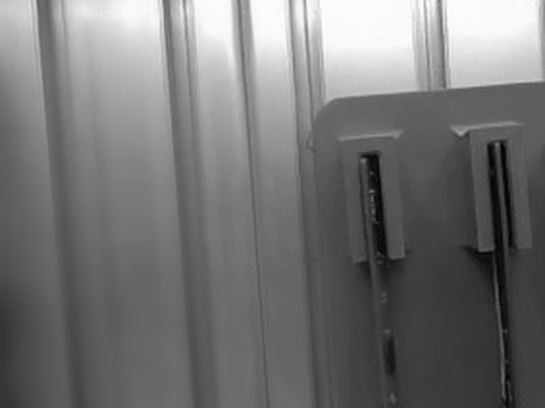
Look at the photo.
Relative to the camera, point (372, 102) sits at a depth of 9.3 in.
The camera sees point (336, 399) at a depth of 9.6 in.
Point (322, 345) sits 9.7 in from the camera.
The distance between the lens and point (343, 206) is 9.4 in.
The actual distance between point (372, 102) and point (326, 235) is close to 1.7 in.
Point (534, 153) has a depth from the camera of 9.0 in.
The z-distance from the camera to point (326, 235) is 9.6 in.
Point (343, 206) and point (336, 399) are 2.5 in apart.
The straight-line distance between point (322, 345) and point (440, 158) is 2.8 in.
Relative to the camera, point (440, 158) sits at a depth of 9.2 in.
